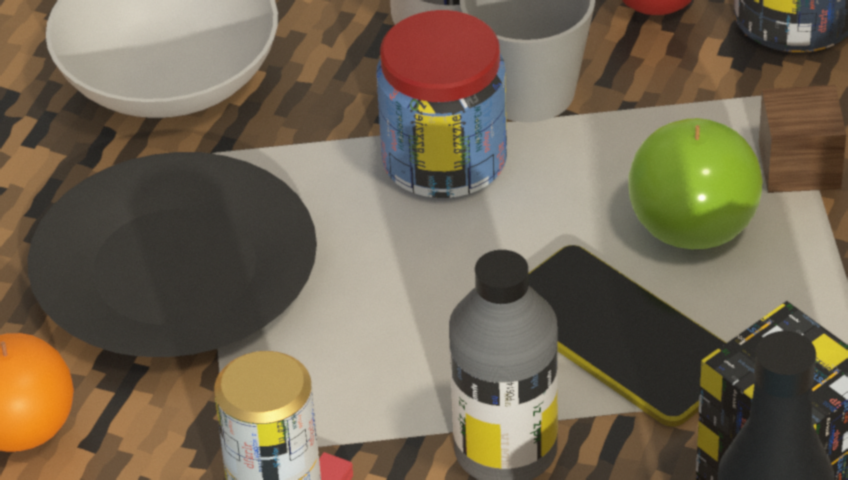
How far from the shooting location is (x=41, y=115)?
1887 millimetres

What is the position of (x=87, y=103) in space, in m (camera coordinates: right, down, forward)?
(-0.227, -0.092, 1.894)

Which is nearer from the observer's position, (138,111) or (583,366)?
(583,366)

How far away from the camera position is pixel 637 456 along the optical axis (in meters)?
1.656

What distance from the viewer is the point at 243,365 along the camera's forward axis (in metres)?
1.536

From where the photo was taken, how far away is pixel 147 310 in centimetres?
174.8

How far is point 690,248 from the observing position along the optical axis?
1.753 meters

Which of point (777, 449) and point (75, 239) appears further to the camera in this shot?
point (75, 239)

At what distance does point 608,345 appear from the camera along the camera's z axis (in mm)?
1708

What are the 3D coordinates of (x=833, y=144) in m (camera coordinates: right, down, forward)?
(0.259, -0.060, 1.781)

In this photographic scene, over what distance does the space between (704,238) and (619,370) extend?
0.352 ft

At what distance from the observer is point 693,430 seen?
65.68 inches

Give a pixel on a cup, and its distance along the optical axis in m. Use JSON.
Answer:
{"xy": [537, 61], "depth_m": 1.813}

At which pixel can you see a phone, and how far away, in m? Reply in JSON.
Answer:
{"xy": [625, 334], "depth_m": 1.714}

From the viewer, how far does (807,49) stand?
1.895 metres

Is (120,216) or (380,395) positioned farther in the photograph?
(120,216)

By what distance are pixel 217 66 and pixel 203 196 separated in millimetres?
131

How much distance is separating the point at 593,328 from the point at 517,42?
0.202 metres

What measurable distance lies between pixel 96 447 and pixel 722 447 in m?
0.376
